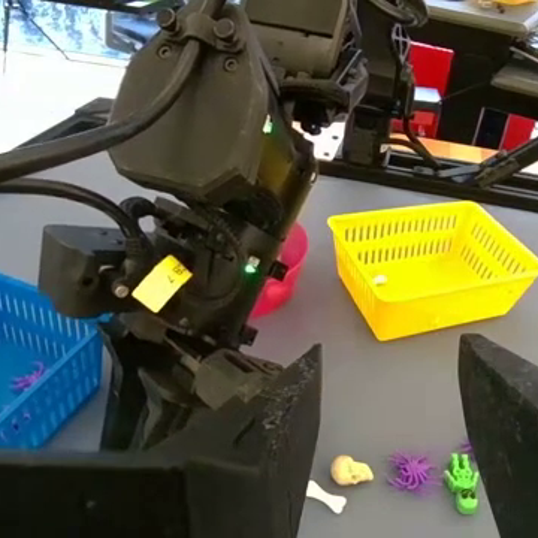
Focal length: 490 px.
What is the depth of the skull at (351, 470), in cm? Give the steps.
True size ≈ 2.4 cm
Opposite edges: (331, 470), (371, 470)
Apparent size = 371 − 331 = 40 px
Distance from the camera = focal length × true size / apparent size = 490 × 2.4 / 40 = 29.4 cm
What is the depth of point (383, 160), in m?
0.59
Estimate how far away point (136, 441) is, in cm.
25.4
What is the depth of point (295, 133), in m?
0.25
